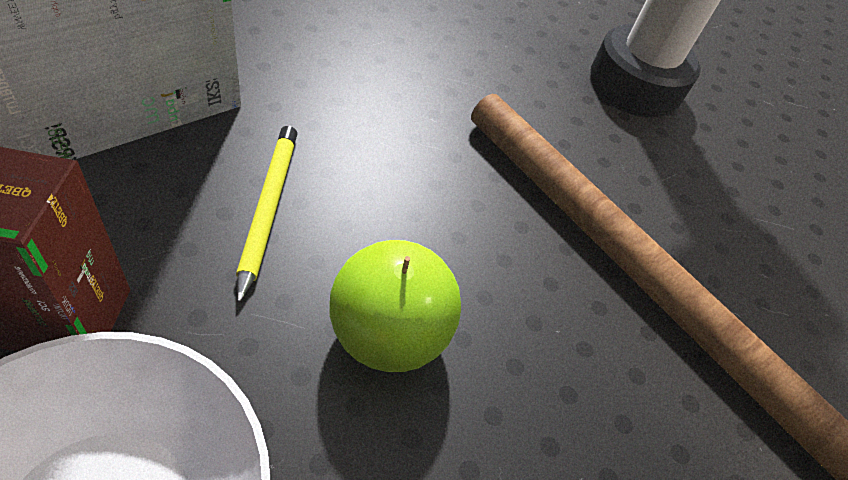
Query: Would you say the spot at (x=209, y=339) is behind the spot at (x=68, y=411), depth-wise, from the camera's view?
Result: Yes
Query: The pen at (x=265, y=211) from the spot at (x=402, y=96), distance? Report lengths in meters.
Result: Approximately 0.148 meters
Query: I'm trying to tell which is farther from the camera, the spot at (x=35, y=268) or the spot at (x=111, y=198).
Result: The spot at (x=111, y=198)
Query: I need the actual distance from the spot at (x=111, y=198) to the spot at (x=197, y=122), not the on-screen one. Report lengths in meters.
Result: Approximately 0.075 meters
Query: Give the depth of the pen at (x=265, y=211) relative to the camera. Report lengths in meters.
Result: Approximately 0.328 meters
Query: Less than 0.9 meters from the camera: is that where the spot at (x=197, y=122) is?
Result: Yes
